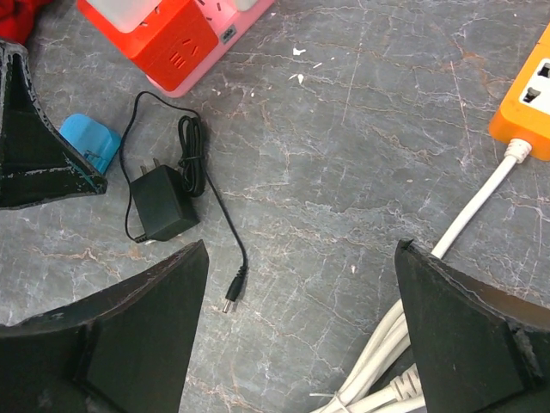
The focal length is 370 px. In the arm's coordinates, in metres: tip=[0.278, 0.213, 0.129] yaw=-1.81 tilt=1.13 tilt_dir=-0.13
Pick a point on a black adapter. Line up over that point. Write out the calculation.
Black adapter: at (168, 217)
Where the gripper would land: (340, 269)
Offset right in the image ≈ -0.125 m
Offset up in the image ≈ 0.039 m
Image right, in the arm's axes = (cos(yaw), sin(yaw)) = (cos(-1.81), sin(-1.81)) = (-0.237, -0.972)
Image up, in the arm's axes = (-sin(yaw), cos(yaw)) = (0.972, -0.237)
Move = offset right × image right + offset up × image up = -0.125 × (-0.237, -0.972) + 0.039 × (0.972, -0.237) = (0.068, 0.112) m
Target = tip + move = (0.278, 0.213) + (0.068, 0.112) = (0.346, 0.325) m
Length of the move = √(0.068² + 0.112²) = 0.131 m
Lined up already (within 0.02 m)? 0.131 ≥ 0.02, so no
